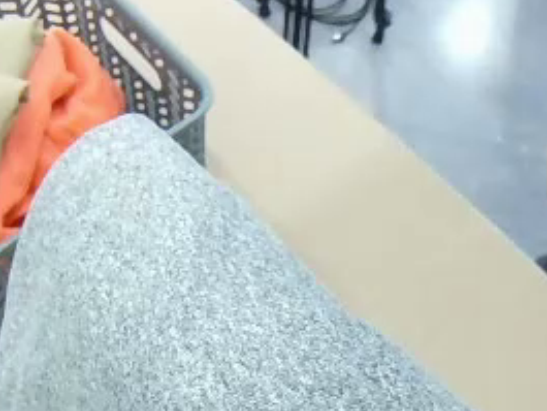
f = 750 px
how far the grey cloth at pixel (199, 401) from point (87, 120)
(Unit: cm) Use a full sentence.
The distance separating the grey cloth at pixel (199, 401) and point (87, 120) is roughly 38.2 cm.
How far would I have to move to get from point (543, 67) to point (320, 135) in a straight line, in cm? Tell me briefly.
Going straight from point (543, 67) to point (320, 135) covers 139.4 cm.
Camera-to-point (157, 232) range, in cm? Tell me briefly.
Along the camera's viewing axis, point (157, 232) is 15.2 cm out.
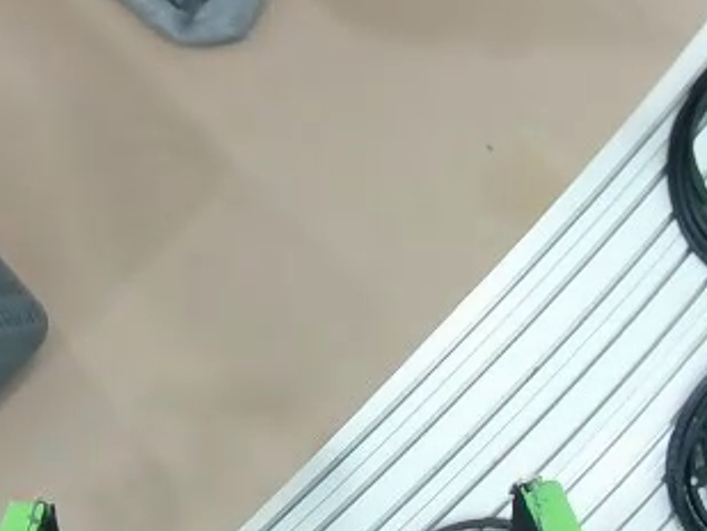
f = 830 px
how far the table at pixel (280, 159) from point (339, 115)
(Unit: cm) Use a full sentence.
The distance separating the table at pixel (280, 159) and point (339, 115) is roughly 4.4 cm.
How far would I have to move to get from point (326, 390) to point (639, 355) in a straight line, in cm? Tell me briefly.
Going straight from point (326, 390) to point (639, 355) covers 29.4 cm.
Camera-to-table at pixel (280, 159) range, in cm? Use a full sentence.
Along the camera's viewing axis, the table at pixel (280, 159) is 48.7 cm out.
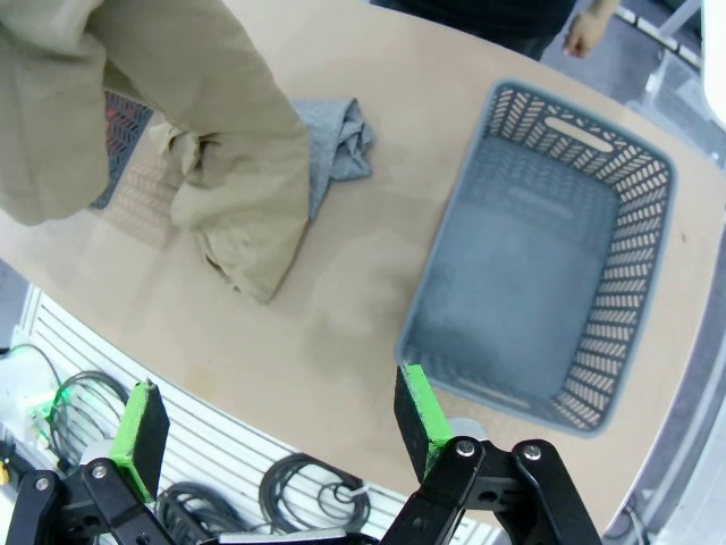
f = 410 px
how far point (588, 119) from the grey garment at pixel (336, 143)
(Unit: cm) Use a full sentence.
The distance separating point (588, 119) and the grey garment at pixel (336, 143) is roughly 27.7 cm.
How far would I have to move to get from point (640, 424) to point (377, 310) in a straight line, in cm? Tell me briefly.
Going straight from point (640, 424) to point (377, 310) covers 38.0 cm.
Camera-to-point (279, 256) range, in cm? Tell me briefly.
Along the camera's viewing axis, point (279, 256) is 45.7 cm out.
